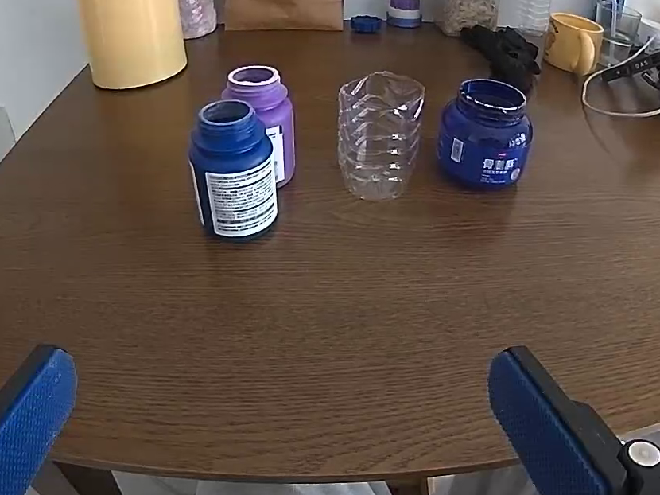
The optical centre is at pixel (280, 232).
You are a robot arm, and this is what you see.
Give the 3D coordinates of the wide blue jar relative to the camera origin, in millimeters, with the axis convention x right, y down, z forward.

[174, -62, 386]

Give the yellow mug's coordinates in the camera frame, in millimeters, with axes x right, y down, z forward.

[446, -251, 610]

